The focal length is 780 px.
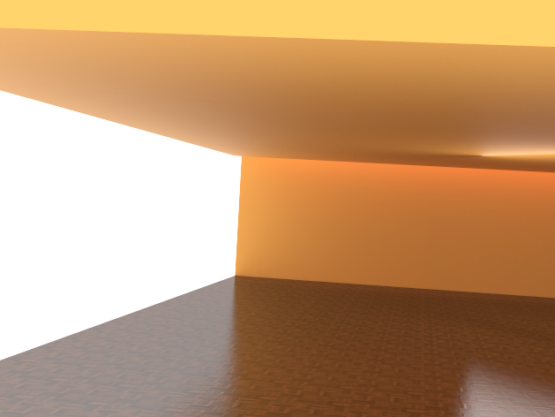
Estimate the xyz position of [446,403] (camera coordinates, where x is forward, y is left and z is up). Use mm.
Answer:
(4535, -992, -1146)

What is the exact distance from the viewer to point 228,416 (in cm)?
407

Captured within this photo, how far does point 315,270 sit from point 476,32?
8.70 meters

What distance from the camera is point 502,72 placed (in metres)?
3.16

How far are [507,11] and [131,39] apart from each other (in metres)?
1.40

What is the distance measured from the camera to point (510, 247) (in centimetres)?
1074

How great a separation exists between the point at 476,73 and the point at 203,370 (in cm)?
281

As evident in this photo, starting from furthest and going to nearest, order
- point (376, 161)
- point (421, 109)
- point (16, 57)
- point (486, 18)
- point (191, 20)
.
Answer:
point (376, 161)
point (421, 109)
point (16, 57)
point (191, 20)
point (486, 18)

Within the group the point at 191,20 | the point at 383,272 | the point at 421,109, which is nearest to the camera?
the point at 191,20

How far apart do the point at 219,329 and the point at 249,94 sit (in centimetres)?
290

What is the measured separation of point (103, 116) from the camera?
6282 mm

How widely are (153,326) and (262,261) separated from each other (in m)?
4.73

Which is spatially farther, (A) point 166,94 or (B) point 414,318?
(B) point 414,318

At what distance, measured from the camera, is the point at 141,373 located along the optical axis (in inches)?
196

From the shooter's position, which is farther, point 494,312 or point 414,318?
point 494,312

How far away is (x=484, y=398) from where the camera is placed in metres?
4.70

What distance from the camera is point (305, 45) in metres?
2.91

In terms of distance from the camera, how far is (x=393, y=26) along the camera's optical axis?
272 centimetres

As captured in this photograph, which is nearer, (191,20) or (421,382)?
(191,20)

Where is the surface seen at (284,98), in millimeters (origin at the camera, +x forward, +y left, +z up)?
(4468, -42, 624)

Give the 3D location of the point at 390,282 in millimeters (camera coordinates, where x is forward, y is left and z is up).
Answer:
(11045, -1609, -1049)

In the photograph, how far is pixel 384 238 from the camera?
11.1 metres

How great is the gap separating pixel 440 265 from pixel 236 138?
445 cm
